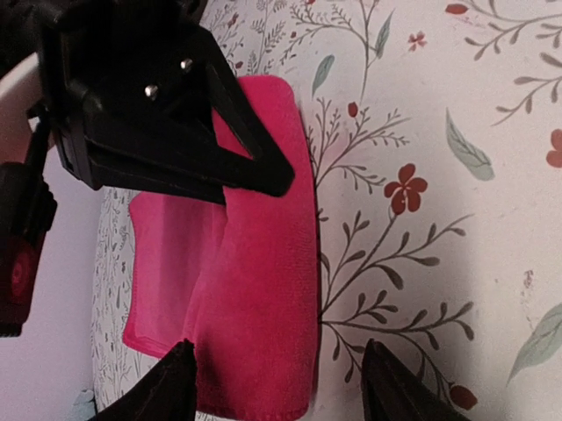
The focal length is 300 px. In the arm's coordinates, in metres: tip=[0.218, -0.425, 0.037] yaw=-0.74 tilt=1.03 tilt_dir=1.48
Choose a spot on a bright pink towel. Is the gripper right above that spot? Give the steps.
Bright pink towel: at (225, 278)
Where the gripper would land: (303, 352)
Gap right in the picture ≈ -0.016 m
Gap up in the picture ≈ 0.028 m
Picture right, in the arm's axes = (cos(yaw), sin(yaw)) = (cos(-0.74), sin(-0.74)) = (0.738, -0.674)
Picture up, in the arm's axes = (-sin(yaw), cos(yaw)) = (0.674, 0.738)
Move = gap right × picture right + gap up × picture up = -0.016 × (0.738, -0.674) + 0.028 × (0.674, 0.738) = (0.007, 0.031) m
New position = tip + move = (0.218, -0.425) + (0.007, 0.031) = (0.225, -0.394) m
Distance to move = √(0.007² + 0.031²) = 0.032 m
Lined up (within 0.02 m)? 0.032 ≥ 0.02, so no
